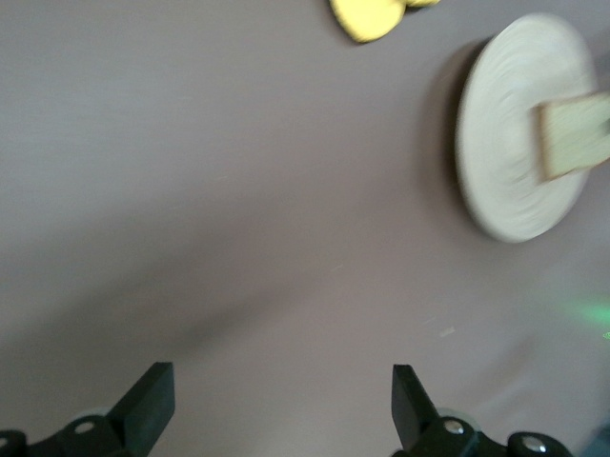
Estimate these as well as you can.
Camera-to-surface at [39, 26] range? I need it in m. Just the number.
0.271
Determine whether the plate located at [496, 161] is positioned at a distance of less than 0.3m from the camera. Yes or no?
no
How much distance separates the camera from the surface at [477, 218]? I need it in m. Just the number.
0.536
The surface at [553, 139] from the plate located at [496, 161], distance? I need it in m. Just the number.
0.118
